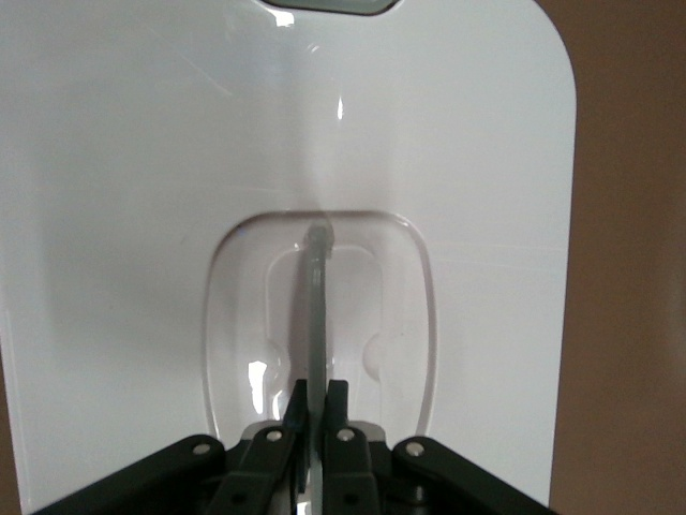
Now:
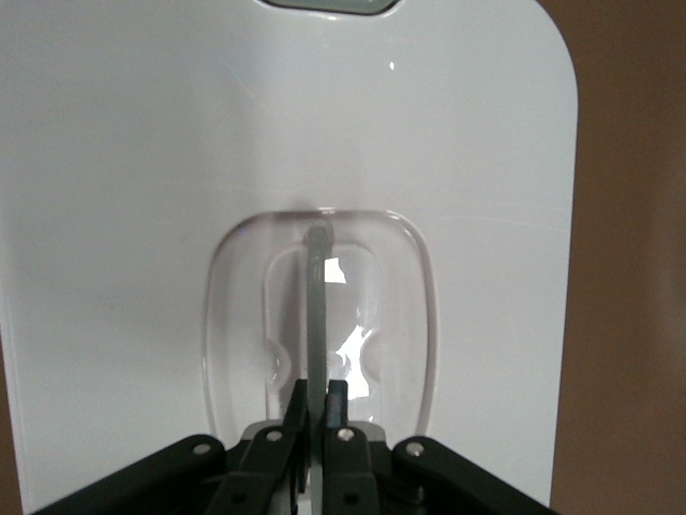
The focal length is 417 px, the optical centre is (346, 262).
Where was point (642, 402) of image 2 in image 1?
[644, 404]
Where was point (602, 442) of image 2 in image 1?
[600, 438]
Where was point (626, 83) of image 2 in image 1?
[647, 92]
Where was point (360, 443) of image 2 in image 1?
on the gripper
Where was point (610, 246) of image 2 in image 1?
[619, 254]
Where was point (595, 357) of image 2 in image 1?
[597, 360]
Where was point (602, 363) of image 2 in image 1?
[604, 365]
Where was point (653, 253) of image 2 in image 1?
[666, 262]
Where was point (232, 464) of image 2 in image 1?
on the gripper
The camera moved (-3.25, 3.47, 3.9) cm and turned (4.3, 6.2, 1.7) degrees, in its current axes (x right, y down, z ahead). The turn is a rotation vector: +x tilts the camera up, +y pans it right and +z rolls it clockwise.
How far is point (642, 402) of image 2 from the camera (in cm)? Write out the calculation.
Same point in image 1: (644, 404)
Lens distortion: small
Corrected for the turn = (644, 404) rotated by (-4.3, -6.2, -1.7) degrees = (592, 421)
Parallax in x = 592 − 642 = -50 px
Pixels from centre = 592 − 346 = 246 px
Depth = (focal length × move right − pixels from centre × move ahead) / parallax = (417 × (-3.25) − 246 × 3.9) / (-50) = (-1355.25 − 959.4) / (-50) = -2314.65 / (-50) = 46.3 cm
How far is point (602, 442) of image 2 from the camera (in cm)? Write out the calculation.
Same point in image 1: (600, 438)
Lens distortion: small
Corrected for the turn = (600, 438) rotated by (-4.3, -6.2, -1.7) degrees = (554, 458)
Parallax in x = 554 − 602 = -48 px
Pixels from centre = 554 − 346 = 208 px
Depth = (focal length × move right − pixels from centre × move ahead) / parallax = (417 × (-3.25) − 208 × 3.9) / (-48) = (-1355.25 − 811.2) / (-48) = -2166.45 / (-48) = 45.1 cm
